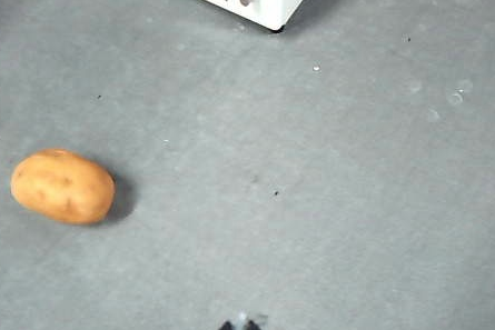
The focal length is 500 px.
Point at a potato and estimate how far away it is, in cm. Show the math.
Position in the image: (56, 182)
Opposite edges: (17, 166), (110, 205)
Size in pixels = sqrt((110 - 17)^2 + (205 - 166)^2) = 101 px
Physical size: about 8.7 cm
Distance = focal length * physical size / size in pixels = 500 * 8.7 / 101 = 43.1 cm
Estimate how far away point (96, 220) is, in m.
0.45
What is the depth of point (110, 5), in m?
0.57
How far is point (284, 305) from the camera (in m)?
0.44
